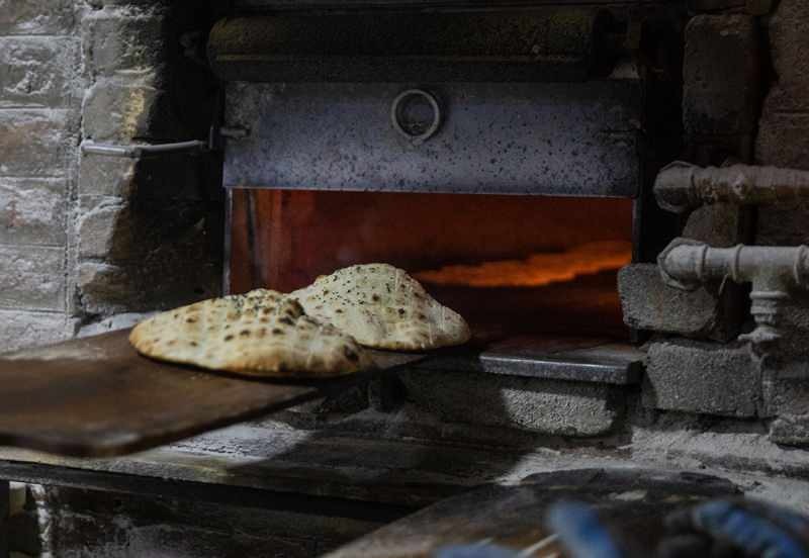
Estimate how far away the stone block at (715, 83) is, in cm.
252.9
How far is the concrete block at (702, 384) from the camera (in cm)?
258.0
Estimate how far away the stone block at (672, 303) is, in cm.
261.1
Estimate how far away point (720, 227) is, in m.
2.561
